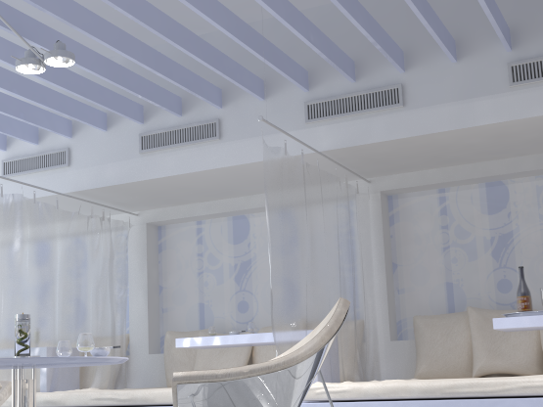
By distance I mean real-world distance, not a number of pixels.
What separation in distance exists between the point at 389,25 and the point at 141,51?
1743mm

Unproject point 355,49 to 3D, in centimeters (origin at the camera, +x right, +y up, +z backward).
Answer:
(59, 108, -614)

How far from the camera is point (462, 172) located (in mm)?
6700

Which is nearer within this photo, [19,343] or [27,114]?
[19,343]

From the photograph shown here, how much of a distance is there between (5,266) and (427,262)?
3.23 metres

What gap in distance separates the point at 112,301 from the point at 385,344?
232 cm

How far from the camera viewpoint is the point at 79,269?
6.96 meters

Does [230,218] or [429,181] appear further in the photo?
[230,218]

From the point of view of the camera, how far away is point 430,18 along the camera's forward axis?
525 cm

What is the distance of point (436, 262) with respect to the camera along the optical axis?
6.87 m

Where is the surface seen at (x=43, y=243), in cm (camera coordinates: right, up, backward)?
(-176, -31, -660)

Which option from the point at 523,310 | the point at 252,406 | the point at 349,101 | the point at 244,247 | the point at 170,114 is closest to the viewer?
the point at 252,406

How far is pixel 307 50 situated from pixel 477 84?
4.14ft

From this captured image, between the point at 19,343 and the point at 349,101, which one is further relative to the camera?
the point at 349,101

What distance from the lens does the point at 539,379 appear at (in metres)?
4.33

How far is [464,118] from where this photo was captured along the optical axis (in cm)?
573

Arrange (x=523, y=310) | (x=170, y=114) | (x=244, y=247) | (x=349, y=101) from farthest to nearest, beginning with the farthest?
(x=244, y=247)
(x=170, y=114)
(x=349, y=101)
(x=523, y=310)

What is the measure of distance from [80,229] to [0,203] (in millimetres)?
942

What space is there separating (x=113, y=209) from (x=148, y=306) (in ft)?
3.05

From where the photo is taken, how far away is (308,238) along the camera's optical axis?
18.6 ft

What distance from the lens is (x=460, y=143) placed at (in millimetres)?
6091

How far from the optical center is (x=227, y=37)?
260 inches

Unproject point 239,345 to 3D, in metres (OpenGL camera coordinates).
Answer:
(-0.23, -1.01, -6.14)
